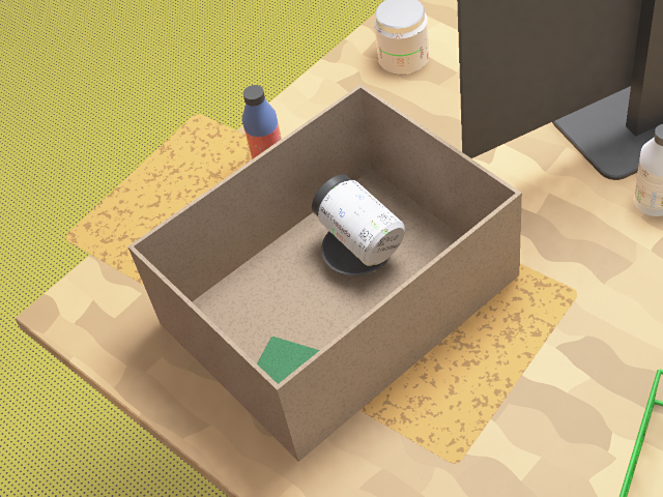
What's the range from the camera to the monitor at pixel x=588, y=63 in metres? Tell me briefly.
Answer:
The monitor at pixel x=588, y=63 sits about 1.47 m away.
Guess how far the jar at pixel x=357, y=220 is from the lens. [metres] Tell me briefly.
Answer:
I'd say 1.43 m.
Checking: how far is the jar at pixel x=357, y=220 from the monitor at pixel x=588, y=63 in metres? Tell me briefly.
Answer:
That's roughly 0.39 m.
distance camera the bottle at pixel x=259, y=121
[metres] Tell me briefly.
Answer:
About 1.54 m.
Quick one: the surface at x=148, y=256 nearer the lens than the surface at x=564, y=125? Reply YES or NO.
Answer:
YES
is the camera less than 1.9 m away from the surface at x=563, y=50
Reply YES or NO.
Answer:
YES
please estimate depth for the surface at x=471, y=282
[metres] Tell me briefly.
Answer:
Approximately 1.38 m.
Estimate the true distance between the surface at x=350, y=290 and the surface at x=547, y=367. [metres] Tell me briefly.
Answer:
Close to 0.29 m.
